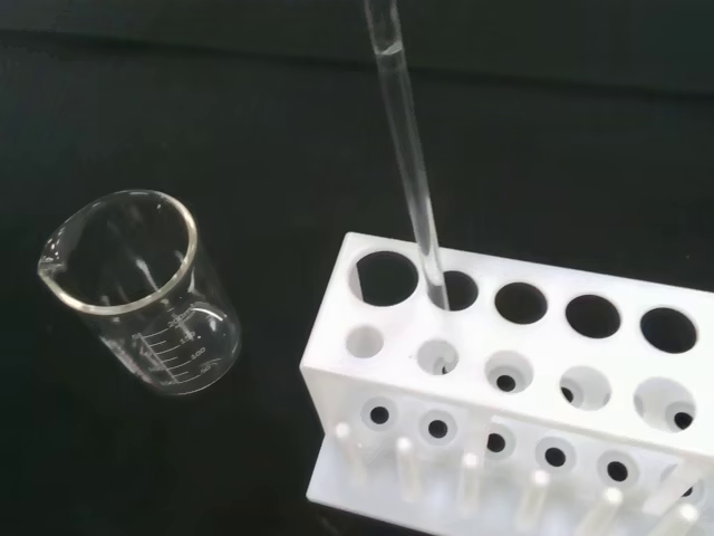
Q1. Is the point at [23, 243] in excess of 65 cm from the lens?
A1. no

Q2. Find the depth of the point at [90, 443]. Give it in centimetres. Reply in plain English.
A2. Looking through the camera, the point at [90, 443] is about 35.9 cm away.

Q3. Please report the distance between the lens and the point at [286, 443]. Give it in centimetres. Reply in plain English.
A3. Seen from the camera, the point at [286, 443] lies at a depth of 35.0 cm.

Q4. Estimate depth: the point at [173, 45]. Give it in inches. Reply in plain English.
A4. The point at [173, 45] lies at roughly 21.0 in from the camera.

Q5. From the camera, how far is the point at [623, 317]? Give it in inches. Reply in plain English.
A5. From the lens, the point at [623, 317] is about 10.9 in away.

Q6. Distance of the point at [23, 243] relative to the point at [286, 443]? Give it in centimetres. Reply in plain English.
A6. Taking depth into account, the point at [286, 443] and the point at [23, 243] are 22.2 cm apart.

